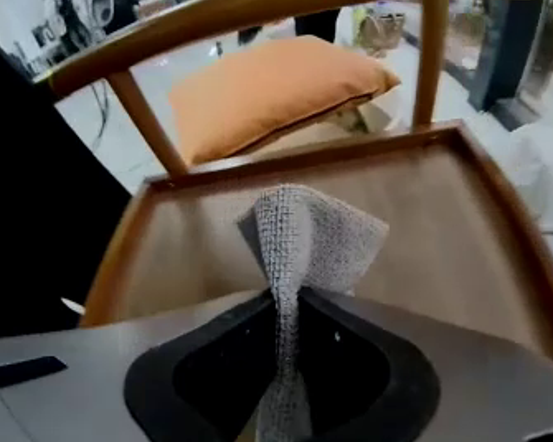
Prompt: In this picture, how far from the camera is the cloth in centimetres? Tell me briefly.
Response: Depth: 10.9cm.

Prompt: How far does the camera sit from point 425,70 in centimetres? Tell me briefly.
Response: It's about 14.4cm away.

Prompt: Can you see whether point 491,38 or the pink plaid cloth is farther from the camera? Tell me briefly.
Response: I can't spot any pink plaid cloth.

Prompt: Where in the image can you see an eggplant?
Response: I don't see the eggplant anywhere in the frame.

Prompt: Find the distance between point 293,155 and the camera. Answer in centimetres. Tell me briefly.
Response: Looks like 19.7cm.

